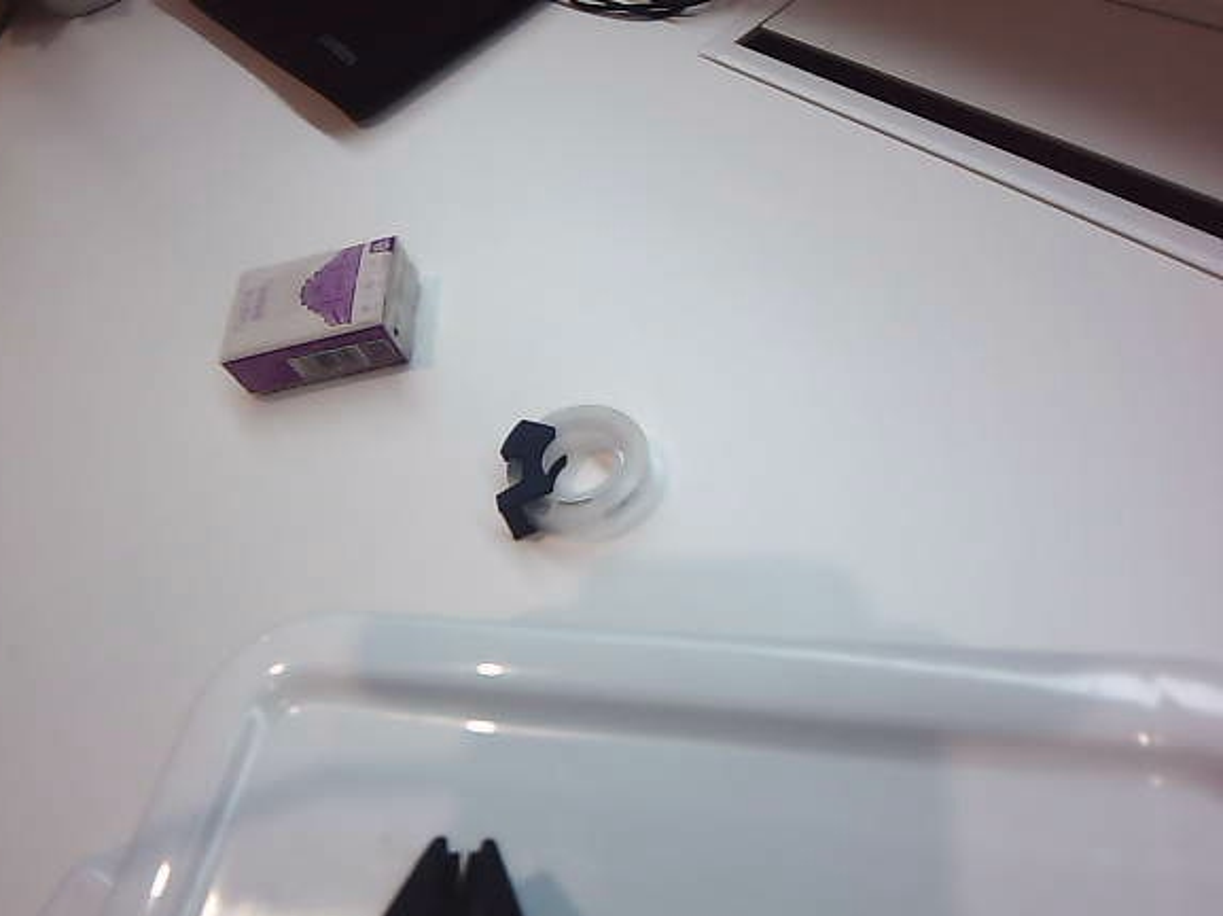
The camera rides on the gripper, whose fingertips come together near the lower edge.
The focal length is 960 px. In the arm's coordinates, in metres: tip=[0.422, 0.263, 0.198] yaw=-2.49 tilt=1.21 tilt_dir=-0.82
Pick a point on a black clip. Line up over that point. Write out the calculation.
Black clip: pixel (528, 439)
Spot straight below the gripper: below the picture
Error right in the picture ≈ -0.043 m
Error up in the picture ≈ 0.190 m
Picture right, in the arm's axes = (cos(yaw), sin(yaw)) = (cos(-2.49), sin(-2.49)) = (-0.795, -0.606)
Picture up, in the arm's axes = (-sin(yaw), cos(yaw)) = (0.606, -0.795)
Move = error right × picture right + error up × picture up = -0.043 × (-0.795, -0.606) + 0.190 × (0.606, -0.795) = (0.149, -0.125) m
Target = tip + move = (0.422, 0.263) + (0.149, -0.125) = (0.571, 0.138) m
Length of the move = √(0.149² + (-0.125)²) = 0.194 m
Lined up to begin with (within 0.02 m)? 0.194 ≥ 0.02, so no
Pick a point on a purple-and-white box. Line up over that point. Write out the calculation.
Purple-and-white box: pixel (325, 316)
Spot straight below the gripper: below the picture
Error right in the picture ≈ -0.130 m
Error up in the picture ≈ 0.266 m
Picture right, in the arm's axes = (cos(yaw), sin(yaw)) = (cos(-2.49), sin(-2.49)) = (-0.795, -0.606)
Picture up, in the arm's axes = (-sin(yaw), cos(yaw)) = (0.606, -0.795)
Move = error right × picture right + error up × picture up = -0.130 × (-0.795, -0.606) + 0.266 × (0.606, -0.795) = (0.265, -0.133) m
Target = tip + move = (0.422, 0.263) + (0.265, -0.133) = (0.687, 0.130) m
Length of the move = √(0.265² + (-0.133)²) = 0.297 m
Lined up to begin with (within 0.02 m)? 0.297 ≥ 0.02, so no
